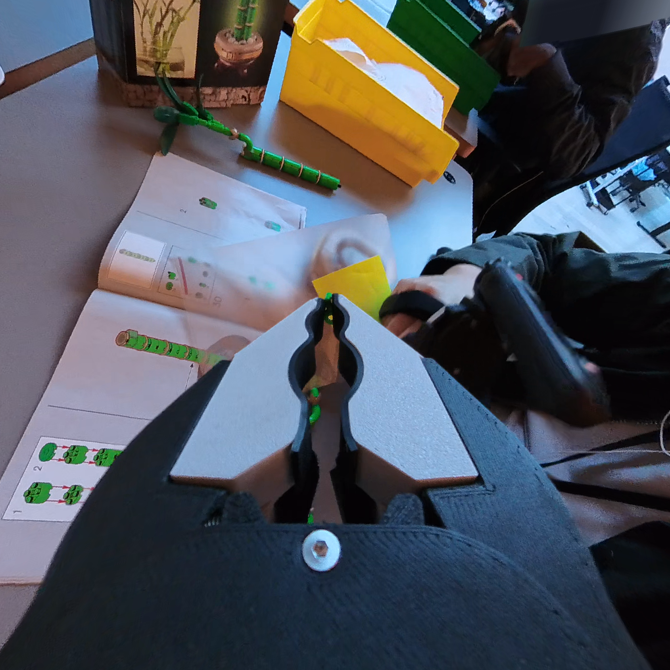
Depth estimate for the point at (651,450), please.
32.2 centimetres

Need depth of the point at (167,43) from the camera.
32.1 centimetres

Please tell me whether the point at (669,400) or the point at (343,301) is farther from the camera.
the point at (669,400)

